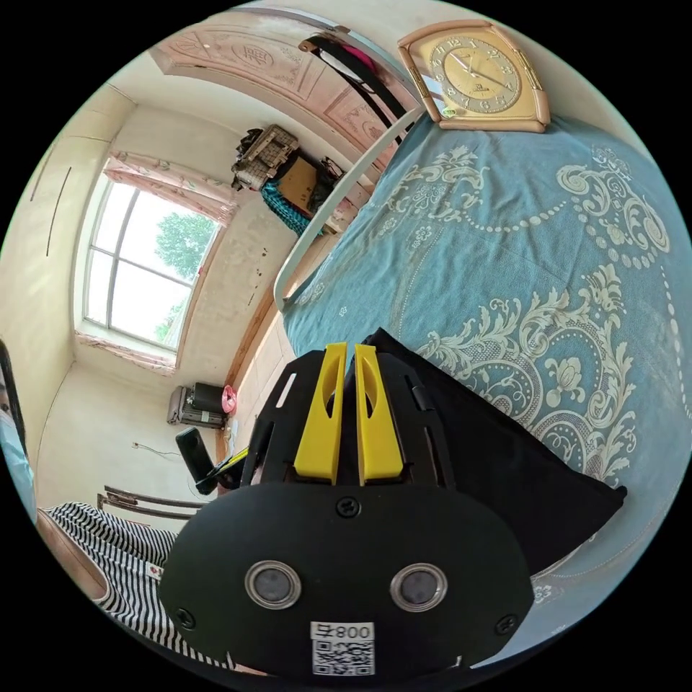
Q1. the depth at the spot at pixel 290,202?
A1. About 1.47 meters.

Q2. Need to know how much deeper the spot at pixel 217,326 is than the spot at pixel 190,302.
A2. About 0.37 meters.

Q3. Find the distance between the spot at pixel 290,202 and the spot at pixel 362,336.
A3. About 1.79 meters.

Q4. Quick one: depth of the spot at pixel 249,326?
A4. About 2.70 meters.

